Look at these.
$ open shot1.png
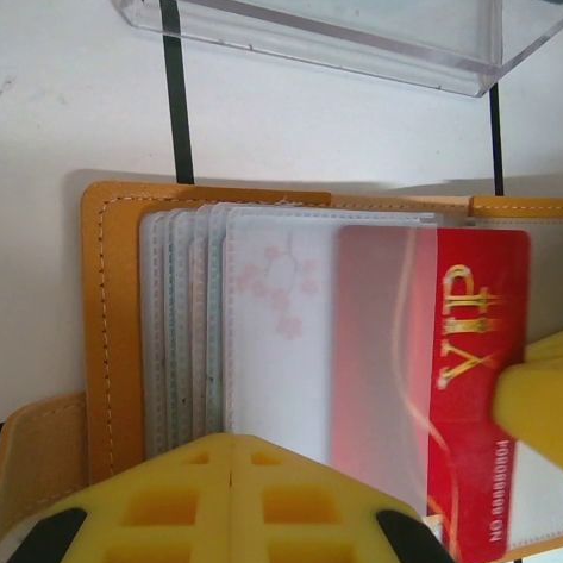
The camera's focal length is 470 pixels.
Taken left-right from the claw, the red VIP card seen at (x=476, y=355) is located 2.4 in right.
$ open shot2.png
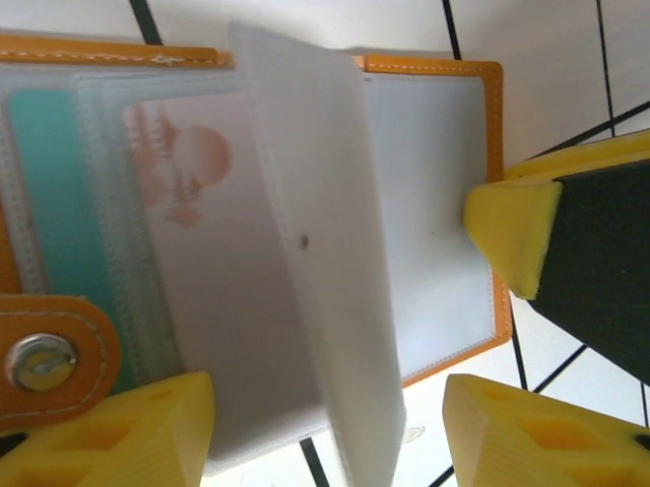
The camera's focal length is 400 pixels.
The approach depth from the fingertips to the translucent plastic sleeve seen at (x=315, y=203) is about 1.1 in.
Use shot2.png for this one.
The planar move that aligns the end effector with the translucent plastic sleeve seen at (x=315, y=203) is 0.1 in left and 1.4 in up.
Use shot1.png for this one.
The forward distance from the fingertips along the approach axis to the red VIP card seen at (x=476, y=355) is 1.0 in.
